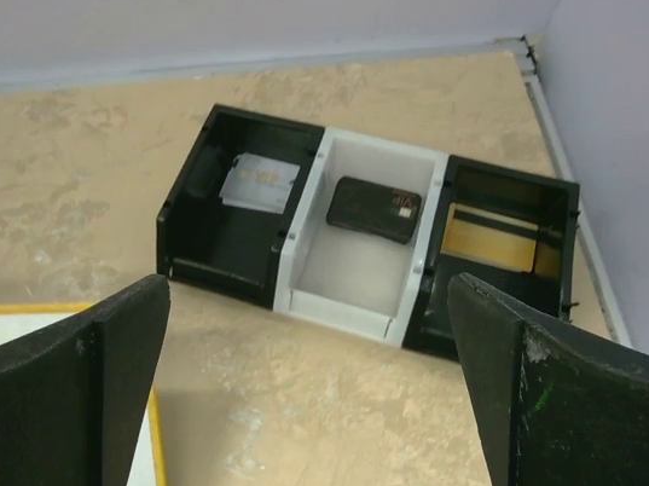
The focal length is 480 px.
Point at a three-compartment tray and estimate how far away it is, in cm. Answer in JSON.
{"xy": [299, 235], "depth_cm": 41.5}
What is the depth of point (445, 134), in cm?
55.1
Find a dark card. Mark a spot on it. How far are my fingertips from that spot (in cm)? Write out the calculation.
Where the fingertips would meet: pixel (307, 284), depth ≈ 15.0 cm
Dark card: pixel (372, 209), depth ≈ 49.0 cm
Forward = object depth − fingertip depth = 49.0 − 15.0 = 34.0 cm
Right of the fingertips ≈ 6.4 cm
Down from the fingertips ≈ -4.0 cm
Distance = √(forward² + right² + down²) = √(34.0² + 6.4² + (-4.0)²) = 34.8 cm
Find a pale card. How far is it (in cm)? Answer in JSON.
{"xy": [254, 183], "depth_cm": 52.3}
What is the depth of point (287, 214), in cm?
42.6
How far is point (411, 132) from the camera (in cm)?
55.4
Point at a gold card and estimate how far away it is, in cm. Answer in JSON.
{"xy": [493, 239], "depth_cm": 48.4}
